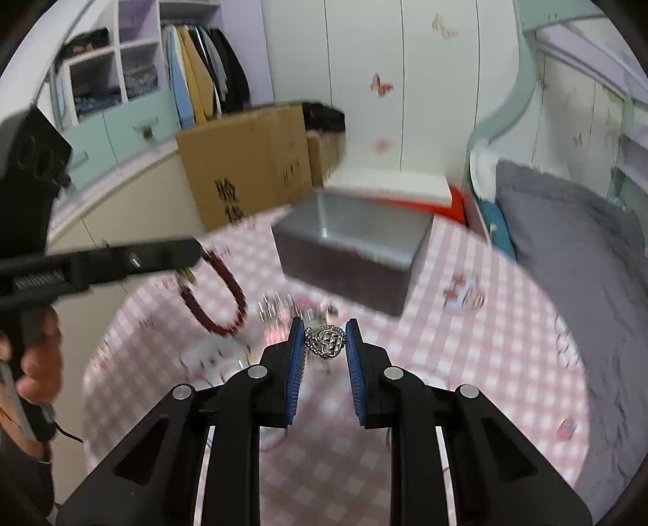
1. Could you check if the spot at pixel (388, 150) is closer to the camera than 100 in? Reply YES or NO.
YES
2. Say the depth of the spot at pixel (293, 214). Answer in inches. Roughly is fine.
10 in
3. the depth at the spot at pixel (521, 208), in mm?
713 mm
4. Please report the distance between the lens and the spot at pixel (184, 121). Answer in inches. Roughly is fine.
34 in
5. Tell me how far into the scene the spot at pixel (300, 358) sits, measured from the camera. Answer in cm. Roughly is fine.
10 cm
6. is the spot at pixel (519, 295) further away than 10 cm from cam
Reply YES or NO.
YES
